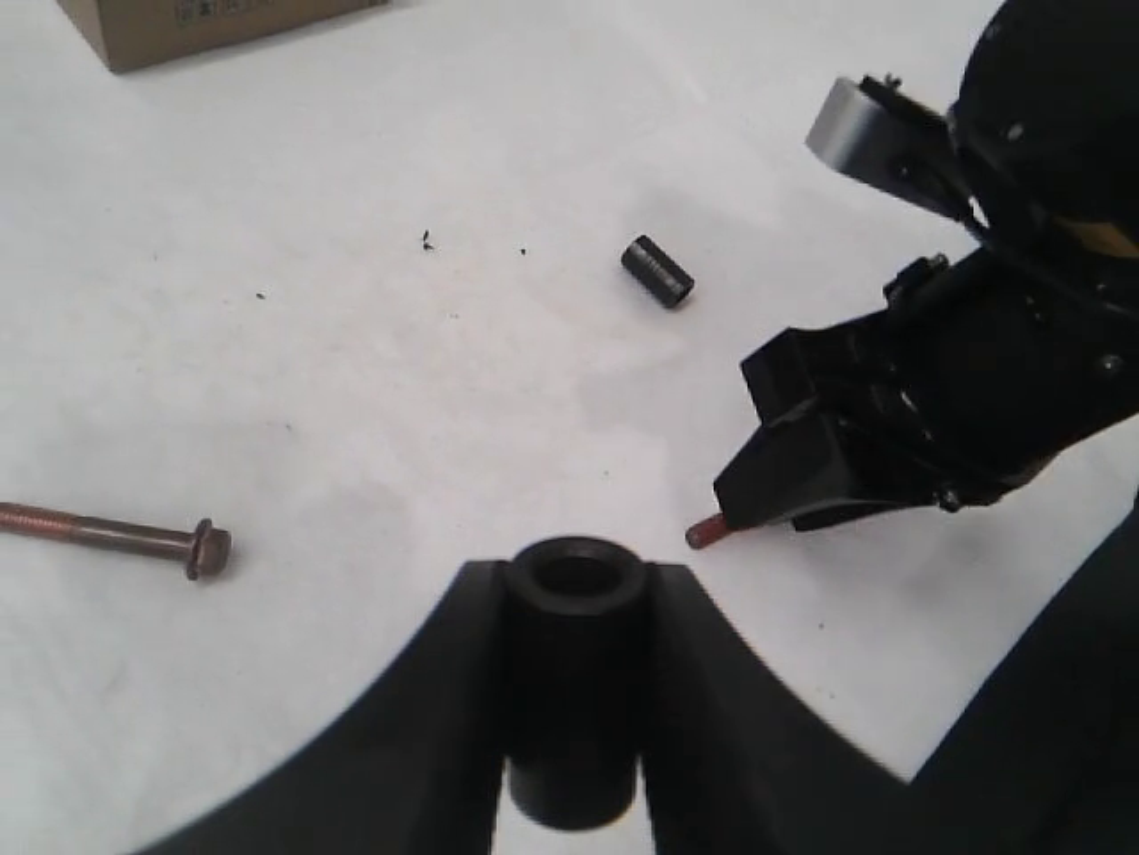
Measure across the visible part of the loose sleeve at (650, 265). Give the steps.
True size ≈ 3.6 cm
Endpoints: (629, 244), (684, 299)
Size in pixels = √((684 - 629)² + (299 - 244)²) = 78 px
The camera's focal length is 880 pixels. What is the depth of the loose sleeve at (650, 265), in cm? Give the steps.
Depth = focal length × true size / size in pixels = 880 × 3.6 / 78 = 40.6 cm
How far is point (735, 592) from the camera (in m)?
0.339
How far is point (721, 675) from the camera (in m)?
0.086
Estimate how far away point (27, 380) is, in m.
0.303
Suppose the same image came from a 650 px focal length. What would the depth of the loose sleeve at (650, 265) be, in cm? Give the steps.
Depth = focal length × true size / size in pixels = 650 × 3.6 / 78 = 30.0 cm
